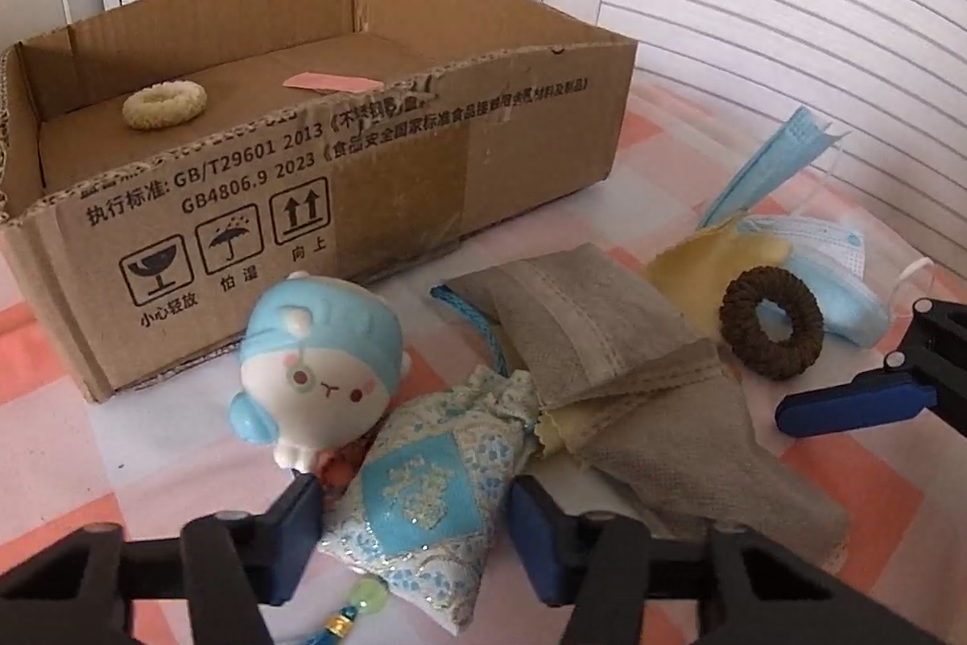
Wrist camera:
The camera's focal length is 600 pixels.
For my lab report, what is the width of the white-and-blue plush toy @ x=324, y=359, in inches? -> 1.7in
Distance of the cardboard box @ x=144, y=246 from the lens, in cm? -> I'd say 15.5cm.
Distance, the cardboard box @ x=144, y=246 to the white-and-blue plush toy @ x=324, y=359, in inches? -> Looks like 2.4in.
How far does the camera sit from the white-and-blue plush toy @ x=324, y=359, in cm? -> Close to 15.1cm.
